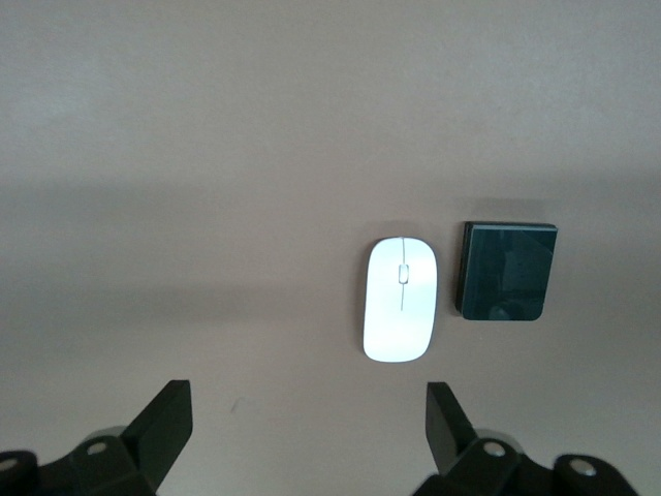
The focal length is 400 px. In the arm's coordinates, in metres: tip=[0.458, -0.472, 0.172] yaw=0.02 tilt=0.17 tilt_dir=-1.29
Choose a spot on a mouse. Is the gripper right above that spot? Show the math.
Mouse: pixel (403, 273)
Going straight down, the gripper lands at: (312, 274)
Gap right in the picture ≈ 0.072 m
Gap up in the picture ≈ 0.006 m
Picture right, in the arm's axes = (cos(yaw), sin(yaw)) = (cos(0.02), sin(0.02)) = (1.000, 0.020)
Picture up, in the arm's axes = (-sin(yaw), cos(yaw)) = (-0.020, 1.000)
Move = gap right · picture right + gap up · picture up = 0.072 · (1.000, 0.020) + 0.006 · (-0.020, 1.000) = (0.072, 0.007) m
Goal = tip + move = (0.458, -0.472) + (0.072, 0.007) = (0.530, -0.465) m
Distance to move = √(0.072² + 0.007²) = 0.072 m
Lined up (within 0.02 m)? 0.072 ≥ 0.02, so no
